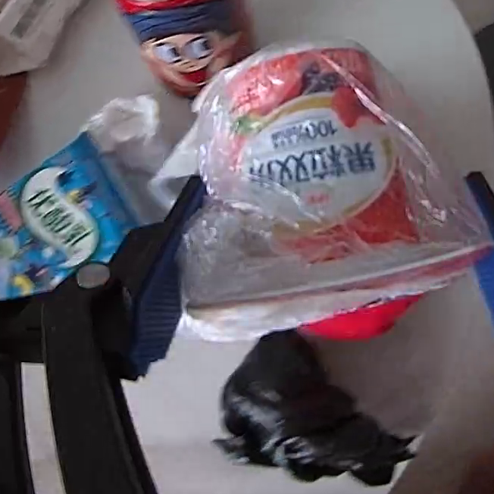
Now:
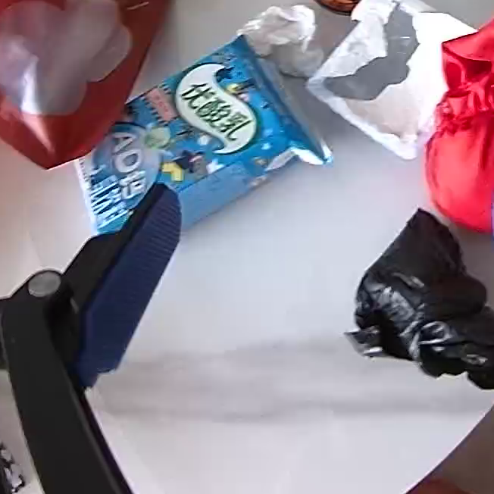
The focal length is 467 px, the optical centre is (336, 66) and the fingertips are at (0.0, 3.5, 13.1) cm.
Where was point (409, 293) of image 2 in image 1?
[269, 408]
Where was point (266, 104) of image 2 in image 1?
[106, 212]
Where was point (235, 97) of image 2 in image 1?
[76, 205]
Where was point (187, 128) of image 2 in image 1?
[32, 238]
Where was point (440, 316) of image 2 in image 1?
[302, 431]
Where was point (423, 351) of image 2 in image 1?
[291, 463]
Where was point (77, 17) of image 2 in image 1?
out of view
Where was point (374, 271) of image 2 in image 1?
[234, 381]
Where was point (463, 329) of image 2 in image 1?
[328, 443]
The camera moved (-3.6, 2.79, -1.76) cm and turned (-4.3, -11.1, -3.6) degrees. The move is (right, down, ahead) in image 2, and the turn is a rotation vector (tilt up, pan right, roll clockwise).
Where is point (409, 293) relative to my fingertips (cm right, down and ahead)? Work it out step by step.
Match in image 1: (269, 408)
Lens distortion: too large to triangulate
Depth by eye ≈ 17.8 cm
Right of the camera ≈ 3.1 cm
Down from the camera ≈ 9.6 cm
From the fingertips = (right, down, depth) − fingertips = (3.1, 9.6, 17.8) − (0.0, 3.5, 13.1) = (3.1, 6.1, 4.7) cm
Is that point where the fingertips would close? no
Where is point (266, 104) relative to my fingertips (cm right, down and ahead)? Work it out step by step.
Match in image 1: (106, 212)
Lens distortion: too large to triangulate
Depth by eye ≈ 22.5 cm
Right of the camera = (x − centre x) × depth ÷ focal length = (266 − 336) × 22.5 ÷ 467 = -3.4 cm
Down from the camera = (y − centre y) × depth ÷ focal length = (104 − 66) × 22.5 ÷ 467 = 1.8 cm
From the fingertips = (right, down, depth) − fingertips = (-3.4, 1.8, 22.5) − (0.0, 3.5, 13.1) = (-3.4, -1.7, 9.4) cm
Is that point where the fingertips would close? no
